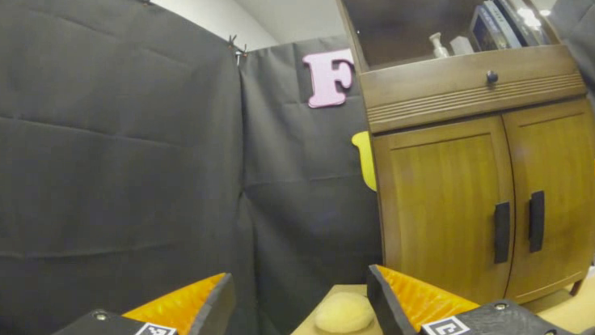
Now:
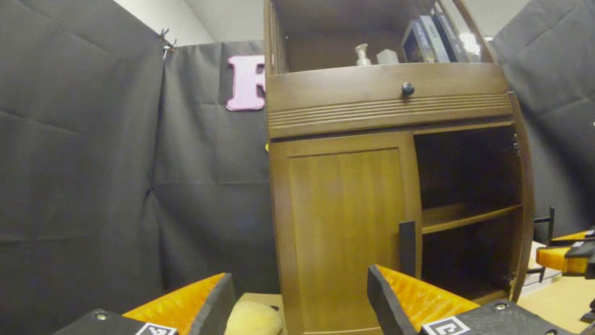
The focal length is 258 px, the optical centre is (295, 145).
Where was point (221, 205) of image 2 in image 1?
[313, 200]
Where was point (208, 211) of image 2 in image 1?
[300, 207]
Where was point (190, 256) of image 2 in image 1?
[283, 251]
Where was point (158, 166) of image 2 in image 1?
[247, 167]
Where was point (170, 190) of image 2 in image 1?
[261, 189]
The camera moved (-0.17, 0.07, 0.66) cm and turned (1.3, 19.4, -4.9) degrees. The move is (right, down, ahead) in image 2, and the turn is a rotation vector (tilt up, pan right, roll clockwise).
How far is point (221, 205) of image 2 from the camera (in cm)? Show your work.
Match in image 1: (313, 200)
Lens distortion: too large to triangulate
Depth by eye ≈ 81.6 cm
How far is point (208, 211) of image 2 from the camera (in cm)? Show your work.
Match in image 1: (300, 207)
Lens distortion: too large to triangulate
Depth by eye ≈ 80.7 cm
